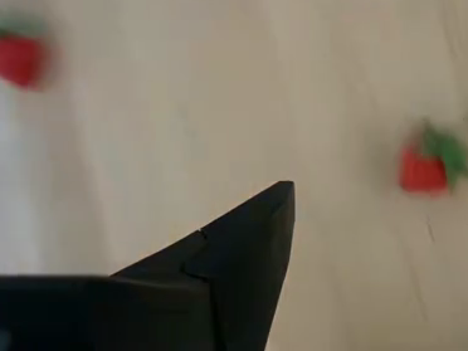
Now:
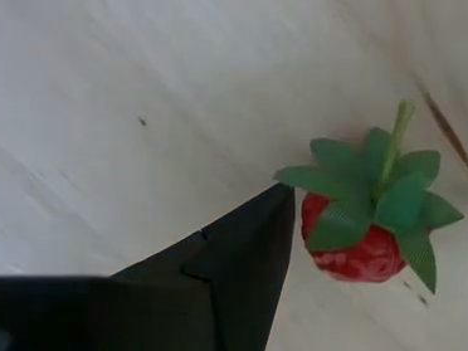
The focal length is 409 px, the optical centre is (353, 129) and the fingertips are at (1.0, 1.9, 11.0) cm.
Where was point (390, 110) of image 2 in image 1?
[450, 125]
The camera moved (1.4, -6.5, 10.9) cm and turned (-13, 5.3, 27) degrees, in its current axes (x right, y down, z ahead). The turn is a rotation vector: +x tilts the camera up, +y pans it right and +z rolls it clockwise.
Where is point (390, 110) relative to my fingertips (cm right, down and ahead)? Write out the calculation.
Same point in image 1: (450, 125)
Lens distortion: small
Without the rotation = (450, 125) rotated by (13, -5.3, -27) degrees = (381, -2)
Disparity in y = -2 - 110 = -112 px
Pixels from centre = -2 - 129 = -131 px
Depth = (focal length · move down - pixels from centre · move ahead) / disparity = (409 · (-6.5) - (-131) · 10.9) / (-112) = (-2658.5 - (-1427.9)) / (-112) = -1230.6 / (-112) = 11.0 cm
Right of the camera = (x - centre x) · depth / focal length = (390 - 353) · 11.0 / 409 = 1.0 cm
Down from the camera = (y - centre y) · depth / focal length = (110 - 129) · 11.0 / 409 = -0.5 cm
Offset = (right, down, depth) - fingertips = (1.0, -0.5, 11.0) - (1.0, 1.9, 11.0) = (0.0, -2.4, 0.0) cm
If I closed now, would that point be between the fingertips? no
